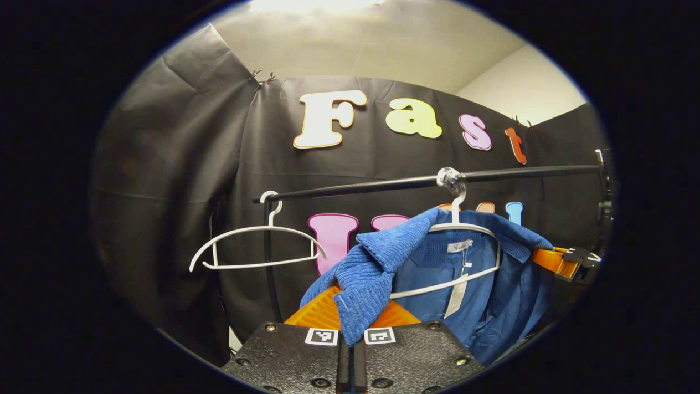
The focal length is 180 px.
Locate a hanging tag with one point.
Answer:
[456,299]

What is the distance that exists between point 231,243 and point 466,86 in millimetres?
2658

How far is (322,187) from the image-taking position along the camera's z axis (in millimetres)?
546

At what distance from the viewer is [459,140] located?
0.613 meters

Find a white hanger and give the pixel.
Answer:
[460, 225]

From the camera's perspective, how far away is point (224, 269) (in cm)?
44.7

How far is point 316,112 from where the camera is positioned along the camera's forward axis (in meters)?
0.590

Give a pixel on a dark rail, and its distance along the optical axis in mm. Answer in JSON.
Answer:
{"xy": [384, 185], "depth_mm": 270}

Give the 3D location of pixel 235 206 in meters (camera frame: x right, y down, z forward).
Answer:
(-0.383, 0.034, 0.502)

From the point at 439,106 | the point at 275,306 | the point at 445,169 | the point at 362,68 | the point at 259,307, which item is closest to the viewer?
the point at 445,169

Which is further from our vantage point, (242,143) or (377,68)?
(377,68)

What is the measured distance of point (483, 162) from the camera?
0.608 metres

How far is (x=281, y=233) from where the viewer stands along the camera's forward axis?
52.2 cm

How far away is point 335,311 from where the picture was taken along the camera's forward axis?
0.092 m

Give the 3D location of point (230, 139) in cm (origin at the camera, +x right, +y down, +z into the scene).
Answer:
(-42.4, -23.5, 49.6)

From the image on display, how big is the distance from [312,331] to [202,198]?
509 millimetres

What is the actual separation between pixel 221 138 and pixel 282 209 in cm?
36.0

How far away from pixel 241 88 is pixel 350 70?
51.64 inches

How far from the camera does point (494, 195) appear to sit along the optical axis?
578 mm

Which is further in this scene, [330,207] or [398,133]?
[398,133]
